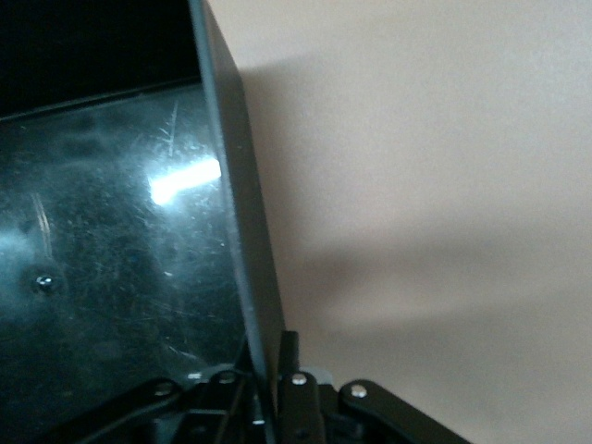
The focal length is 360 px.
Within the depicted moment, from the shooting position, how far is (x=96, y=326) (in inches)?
9.37

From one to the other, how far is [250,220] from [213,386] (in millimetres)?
66

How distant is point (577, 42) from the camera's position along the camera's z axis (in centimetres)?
20.9

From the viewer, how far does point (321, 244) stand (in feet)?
0.745

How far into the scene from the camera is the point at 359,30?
0.221 meters

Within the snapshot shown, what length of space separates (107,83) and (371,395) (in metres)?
0.214

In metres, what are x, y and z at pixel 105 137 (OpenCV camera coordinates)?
(-0.125, -0.056, 0.230)

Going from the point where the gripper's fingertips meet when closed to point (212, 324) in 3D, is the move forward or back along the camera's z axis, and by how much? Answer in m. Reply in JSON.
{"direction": "forward", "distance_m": 0.069}

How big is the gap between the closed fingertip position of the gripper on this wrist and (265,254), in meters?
0.050

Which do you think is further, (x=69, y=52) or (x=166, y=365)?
(x=166, y=365)

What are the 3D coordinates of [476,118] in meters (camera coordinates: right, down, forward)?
(0.108, -0.064, 0.216)

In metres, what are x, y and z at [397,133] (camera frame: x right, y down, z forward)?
(0.061, -0.055, 0.221)

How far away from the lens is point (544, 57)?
0.211 metres

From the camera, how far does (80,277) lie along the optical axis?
237mm

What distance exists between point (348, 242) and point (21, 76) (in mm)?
197

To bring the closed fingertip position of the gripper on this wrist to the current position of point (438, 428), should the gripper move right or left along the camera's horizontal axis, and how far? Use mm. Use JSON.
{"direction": "right", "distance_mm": 48}

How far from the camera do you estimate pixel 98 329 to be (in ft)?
0.781

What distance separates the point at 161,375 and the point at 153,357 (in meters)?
0.013

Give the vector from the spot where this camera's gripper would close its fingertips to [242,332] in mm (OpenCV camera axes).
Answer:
(-25, 11, 68)

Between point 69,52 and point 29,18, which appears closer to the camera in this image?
point 29,18

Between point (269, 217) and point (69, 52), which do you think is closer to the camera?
point (69, 52)

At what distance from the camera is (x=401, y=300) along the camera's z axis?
223 millimetres

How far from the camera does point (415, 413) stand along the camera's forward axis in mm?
101

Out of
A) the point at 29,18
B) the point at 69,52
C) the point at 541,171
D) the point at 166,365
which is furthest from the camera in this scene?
the point at 166,365

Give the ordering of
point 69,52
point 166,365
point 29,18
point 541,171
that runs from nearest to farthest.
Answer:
point 29,18 < point 69,52 < point 541,171 < point 166,365

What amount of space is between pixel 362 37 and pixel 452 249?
143 millimetres

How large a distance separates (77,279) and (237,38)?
19.1 cm
